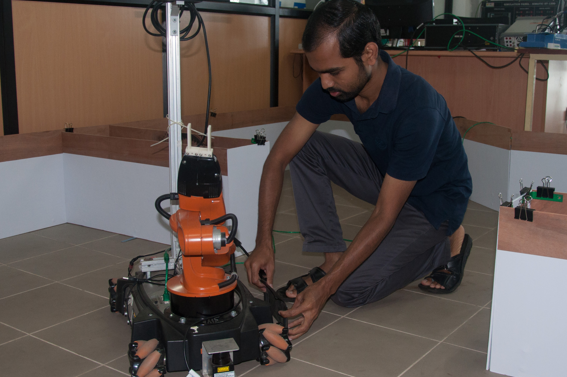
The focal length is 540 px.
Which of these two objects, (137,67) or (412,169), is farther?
(137,67)

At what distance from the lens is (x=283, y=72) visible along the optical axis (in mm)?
4543

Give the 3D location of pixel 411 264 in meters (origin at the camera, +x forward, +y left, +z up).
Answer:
(1.93, -0.45, -0.27)

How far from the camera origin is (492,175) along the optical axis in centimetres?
306

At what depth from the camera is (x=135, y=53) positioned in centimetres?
333

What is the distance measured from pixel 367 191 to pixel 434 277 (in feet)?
1.33

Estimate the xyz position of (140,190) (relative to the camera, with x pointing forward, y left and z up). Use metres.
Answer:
(2.56, 0.67, -0.01)

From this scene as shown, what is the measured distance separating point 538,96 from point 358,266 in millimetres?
2245

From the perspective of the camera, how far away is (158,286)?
1707 mm

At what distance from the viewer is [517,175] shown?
2883 mm

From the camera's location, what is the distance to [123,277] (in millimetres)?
1794

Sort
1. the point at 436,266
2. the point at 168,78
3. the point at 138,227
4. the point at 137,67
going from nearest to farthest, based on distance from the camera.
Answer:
1. the point at 168,78
2. the point at 436,266
3. the point at 138,227
4. the point at 137,67

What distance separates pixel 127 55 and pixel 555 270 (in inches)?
107

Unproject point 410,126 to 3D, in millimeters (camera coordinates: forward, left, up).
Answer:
(1582, -370, 179)

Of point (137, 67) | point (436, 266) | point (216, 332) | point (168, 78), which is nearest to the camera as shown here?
point (216, 332)

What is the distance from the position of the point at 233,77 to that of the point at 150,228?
1.87 meters

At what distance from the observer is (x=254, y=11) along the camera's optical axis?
4.10 m

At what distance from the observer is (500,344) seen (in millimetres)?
1434

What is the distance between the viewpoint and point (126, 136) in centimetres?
287

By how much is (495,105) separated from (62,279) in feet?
8.88

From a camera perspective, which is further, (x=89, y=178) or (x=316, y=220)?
(x=89, y=178)

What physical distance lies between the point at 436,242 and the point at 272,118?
2444 millimetres

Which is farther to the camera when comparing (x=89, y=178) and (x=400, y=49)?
(x=400, y=49)
